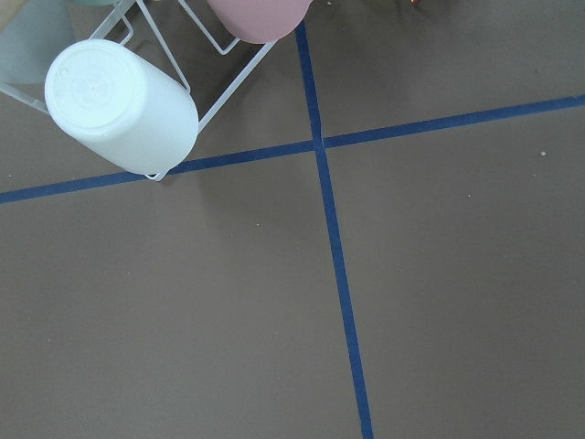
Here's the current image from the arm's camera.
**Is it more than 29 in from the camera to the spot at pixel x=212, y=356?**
No.

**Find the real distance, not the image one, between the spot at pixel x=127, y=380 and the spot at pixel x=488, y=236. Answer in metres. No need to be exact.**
Roughly 0.35 m in a straight line.

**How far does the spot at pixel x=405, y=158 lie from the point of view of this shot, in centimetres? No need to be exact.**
Roughly 39 cm from the viewpoint.

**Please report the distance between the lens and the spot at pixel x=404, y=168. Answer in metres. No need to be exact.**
0.39 m or so.

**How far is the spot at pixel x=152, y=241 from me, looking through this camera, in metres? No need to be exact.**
Close to 0.39 m.

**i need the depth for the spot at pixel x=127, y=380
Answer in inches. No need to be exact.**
About 15 in from the camera.

